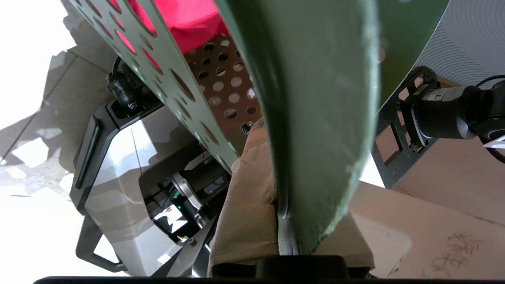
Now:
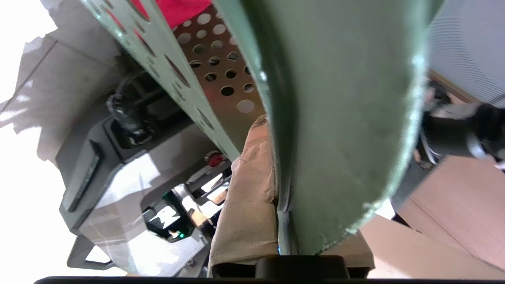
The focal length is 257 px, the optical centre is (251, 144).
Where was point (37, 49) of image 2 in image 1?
[62, 64]
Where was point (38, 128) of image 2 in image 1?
[61, 134]
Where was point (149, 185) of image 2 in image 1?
[146, 163]
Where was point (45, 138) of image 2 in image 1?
[66, 145]
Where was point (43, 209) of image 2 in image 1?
[65, 217]
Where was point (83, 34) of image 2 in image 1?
[98, 50]
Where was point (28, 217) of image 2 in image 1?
[51, 225]
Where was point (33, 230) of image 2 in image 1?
[56, 240]
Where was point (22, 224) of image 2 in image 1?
[46, 232]
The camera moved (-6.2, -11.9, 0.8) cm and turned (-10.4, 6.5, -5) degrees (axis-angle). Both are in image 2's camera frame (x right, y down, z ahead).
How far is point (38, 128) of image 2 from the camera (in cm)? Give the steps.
Same point in image 1: (61, 134)
Lens distortion: small
Without the rotation = (61, 134) rotated by (10.4, -6.5, 5) degrees = (8, 63)
Disparity in y = 63 − 128 = -65 px
Pixels from centre = 63 − 144 = -81 px
Depth = (focal length × move down − pixels from centre × move ahead) / disparity = (257 × (-11.9) − (-81) × 0.8) / (-65) = (-3058.3 − (-64.8)) / (-65) = -2993.5 / (-65) = 46.1 cm
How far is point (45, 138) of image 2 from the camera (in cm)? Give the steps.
Same point in image 1: (66, 145)
Lens distortion: small
Without the rotation = (66, 145) rotated by (10.4, -6.5, 5) degrees = (15, 76)
Disparity in y = 76 − 138 = -62 px
Pixels from centre = 76 − 144 = -68 px
Depth = (focal length × move down − pixels from centre × move ahead) / disparity = (257 × (-11.9) − (-68) × 0.8) / (-62) = (-3058.3 − (-54.4)) / (-62) = -3003.9 / (-62) = 48.5 cm
